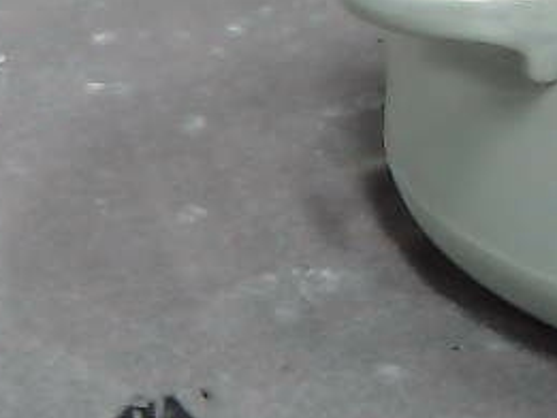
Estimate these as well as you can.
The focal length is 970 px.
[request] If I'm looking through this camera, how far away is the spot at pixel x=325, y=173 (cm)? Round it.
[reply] 43 centimetres
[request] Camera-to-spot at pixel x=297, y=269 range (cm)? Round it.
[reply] 37 centimetres
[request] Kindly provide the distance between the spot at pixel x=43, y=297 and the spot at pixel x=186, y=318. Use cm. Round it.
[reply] 6 centimetres
